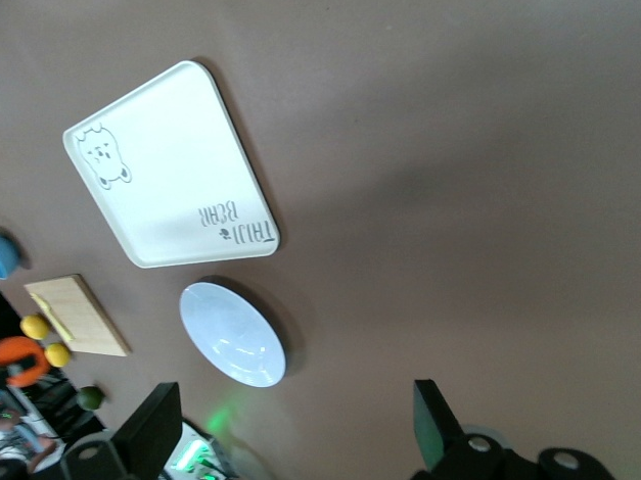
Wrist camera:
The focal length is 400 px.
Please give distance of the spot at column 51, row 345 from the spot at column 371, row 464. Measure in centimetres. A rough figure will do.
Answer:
109 centimeters
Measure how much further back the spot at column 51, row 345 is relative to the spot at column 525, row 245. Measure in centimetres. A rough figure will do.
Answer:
87 centimeters
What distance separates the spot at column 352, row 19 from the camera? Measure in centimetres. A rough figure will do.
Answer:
36 centimeters
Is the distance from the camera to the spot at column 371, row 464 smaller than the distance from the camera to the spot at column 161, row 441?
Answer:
No
